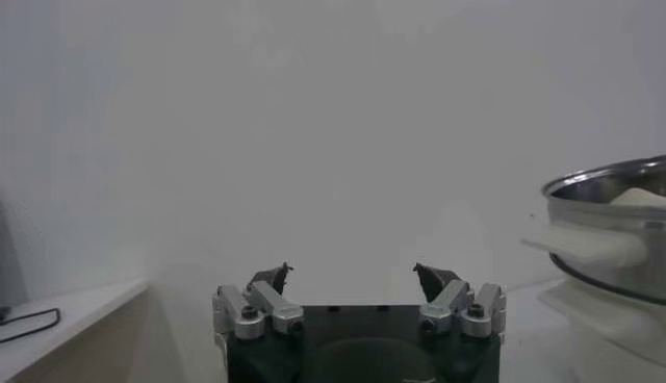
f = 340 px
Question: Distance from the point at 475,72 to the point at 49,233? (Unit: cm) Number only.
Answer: 80.4

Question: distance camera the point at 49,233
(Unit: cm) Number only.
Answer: 61.0

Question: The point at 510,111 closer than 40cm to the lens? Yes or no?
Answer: No.

